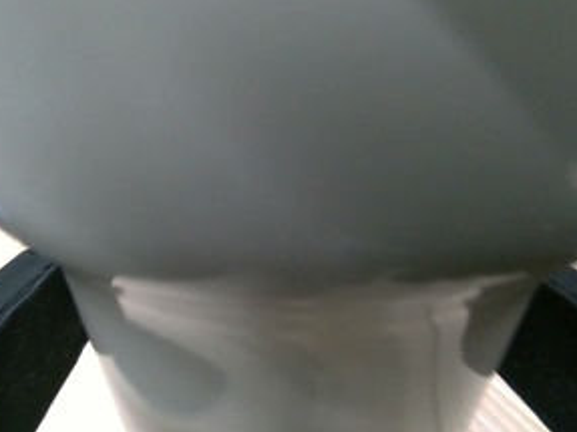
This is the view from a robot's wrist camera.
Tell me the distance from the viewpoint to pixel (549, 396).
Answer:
0.077 meters, roughly.
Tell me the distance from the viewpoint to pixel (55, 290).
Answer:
0.071 meters, roughly.
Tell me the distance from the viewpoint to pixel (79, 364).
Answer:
0.192 meters, roughly.
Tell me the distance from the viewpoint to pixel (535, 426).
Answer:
0.182 meters, roughly.
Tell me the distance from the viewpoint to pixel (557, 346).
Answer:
0.074 meters, roughly.
